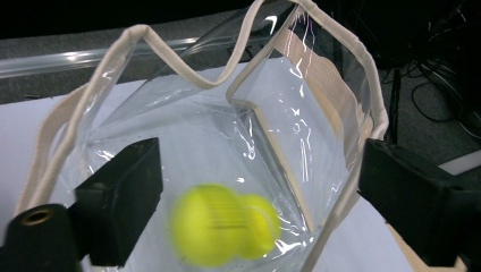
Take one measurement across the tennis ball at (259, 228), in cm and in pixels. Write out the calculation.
Physical size ≈ 5.9 cm
Edges: (258, 257), (262, 197)
Size in pixels = √((262 − 258)² + (257 − 197)²) = 60 px
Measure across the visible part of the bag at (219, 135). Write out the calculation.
Physical size ≈ 19.9 cm
Edges: (38, 135), (382, 135)
Size in pixels = 382 − 38 = 344 px
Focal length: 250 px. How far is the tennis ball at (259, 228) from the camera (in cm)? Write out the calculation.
Depth = focal length × physical size / size in pixels = 250 × 5.9 / 60 = 24.6 cm
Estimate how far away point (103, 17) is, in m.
1.084
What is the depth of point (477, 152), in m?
1.224
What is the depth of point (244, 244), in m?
0.240
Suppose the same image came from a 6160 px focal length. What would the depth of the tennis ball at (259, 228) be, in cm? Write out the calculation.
Depth = focal length × physical size / size in pixels = 6160 × 5.9 / 60 = 605.7 cm
